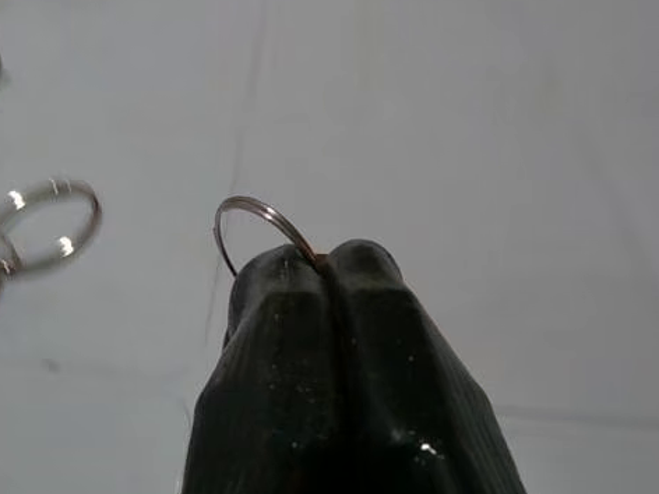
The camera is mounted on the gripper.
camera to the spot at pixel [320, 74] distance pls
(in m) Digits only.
0.226
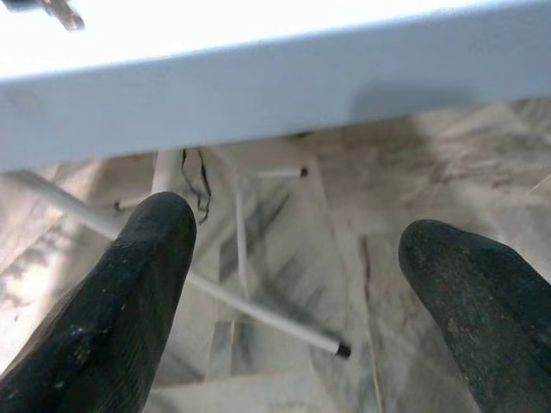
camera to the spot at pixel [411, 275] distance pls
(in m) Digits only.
0.098
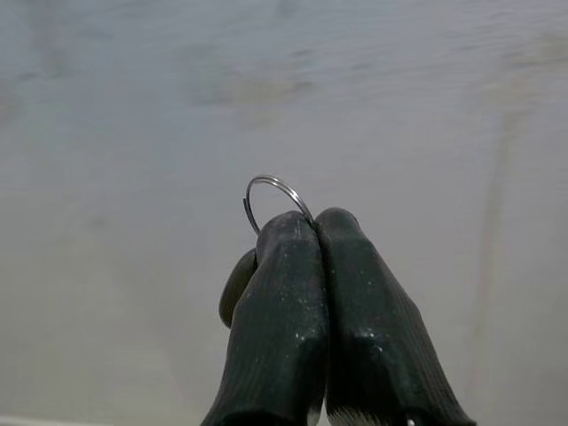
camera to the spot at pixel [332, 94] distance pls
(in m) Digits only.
0.324
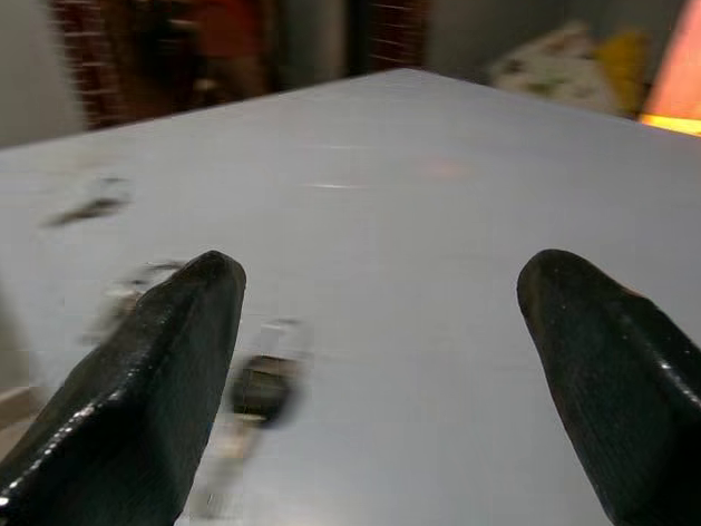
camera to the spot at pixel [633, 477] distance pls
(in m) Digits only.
0.066
